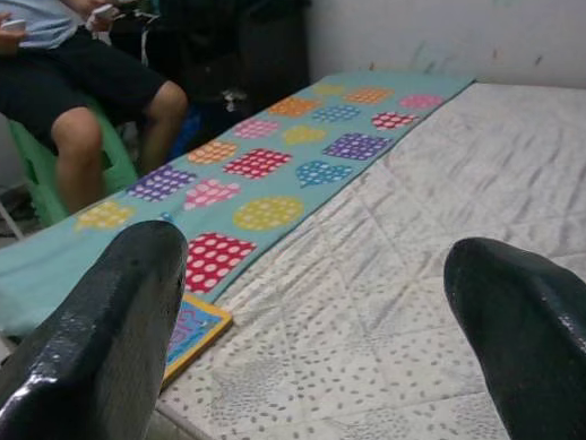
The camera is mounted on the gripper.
Of the point at [377, 279] and the point at [256, 160], is the latter farther from the camera?
Answer:
Yes.
Let me know the depth of the point at [361, 316]. [mm] No need to be exact.
Answer:
613 millimeters.
how far the point at [377, 279] from the point at [359, 417]
[mm] No need to be exact.
Answer:
232 millimeters.
What distance separates the point at [359, 417] from the camera? [mm] No need to be exact.
Answer:
483 millimeters.
So how far away from us is the point at [329, 415] in this picture? [mm] No need to be exact.
Answer:
491 millimeters.
